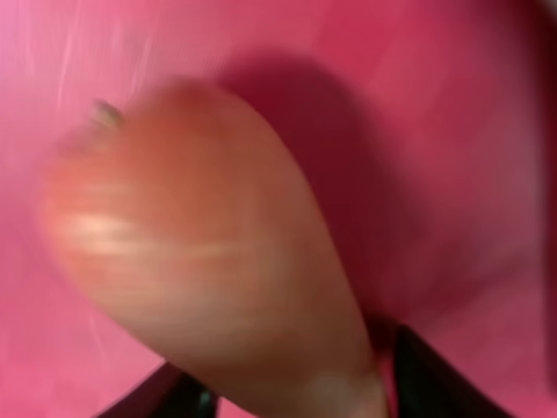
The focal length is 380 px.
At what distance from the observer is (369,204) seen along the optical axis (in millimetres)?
78

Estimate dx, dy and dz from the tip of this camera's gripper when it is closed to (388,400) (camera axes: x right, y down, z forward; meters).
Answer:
(0.022, 0.017, 0.002)

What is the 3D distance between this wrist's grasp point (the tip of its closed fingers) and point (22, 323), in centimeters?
7.1

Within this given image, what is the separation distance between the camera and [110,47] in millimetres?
67

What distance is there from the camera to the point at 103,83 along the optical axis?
7.0cm

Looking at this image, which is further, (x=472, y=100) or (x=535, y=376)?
(x=535, y=376)

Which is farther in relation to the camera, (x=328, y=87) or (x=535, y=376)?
(x=535, y=376)

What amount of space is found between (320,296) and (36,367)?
85 millimetres

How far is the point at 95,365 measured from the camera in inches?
4.13

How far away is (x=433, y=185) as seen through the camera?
0.075 m

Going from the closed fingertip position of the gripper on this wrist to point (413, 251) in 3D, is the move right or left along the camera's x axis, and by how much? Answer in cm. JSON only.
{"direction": "right", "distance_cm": 2.3}

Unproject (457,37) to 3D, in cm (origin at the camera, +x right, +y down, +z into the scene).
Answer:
(3.1, -3.0, 6.2)

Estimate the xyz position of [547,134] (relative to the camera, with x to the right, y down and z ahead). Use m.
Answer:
(0.052, -0.015, 0.069)

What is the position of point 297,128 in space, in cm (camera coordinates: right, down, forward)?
(0.4, -1.5, 7.2)

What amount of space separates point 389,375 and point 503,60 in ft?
0.265

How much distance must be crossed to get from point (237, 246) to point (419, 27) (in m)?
0.048

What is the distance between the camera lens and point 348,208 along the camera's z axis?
0.259 feet

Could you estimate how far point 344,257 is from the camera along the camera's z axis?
0.085 m

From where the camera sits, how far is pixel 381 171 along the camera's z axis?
0.245 feet

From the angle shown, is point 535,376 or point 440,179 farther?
point 535,376

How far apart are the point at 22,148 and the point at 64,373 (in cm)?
6.5

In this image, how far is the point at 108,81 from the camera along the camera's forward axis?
0.070 metres

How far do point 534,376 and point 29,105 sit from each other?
0.454 feet
